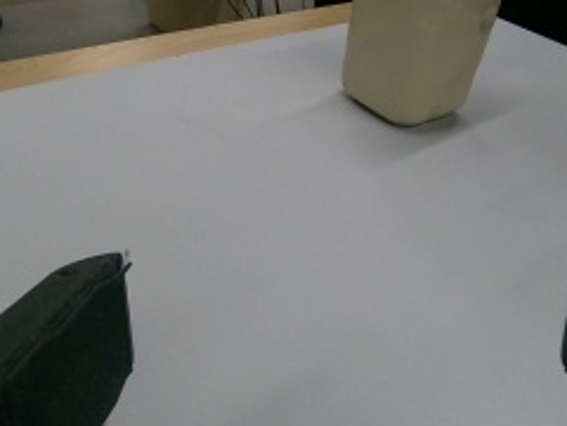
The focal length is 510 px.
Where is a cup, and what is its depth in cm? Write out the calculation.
Position in the image: (419, 41)
Edge pixels: (348, 28), (483, 50)
Size in the image = √((483 − 348)² + (50 − 28)²) = 137 px
Real size ≈ 9.7 cm
Distance = focal length × real size ÷ size in the image = 510 × 9.7 ÷ 137 = 36.1 cm
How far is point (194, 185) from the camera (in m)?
0.30
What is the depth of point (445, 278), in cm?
26.7
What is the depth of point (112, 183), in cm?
29.7
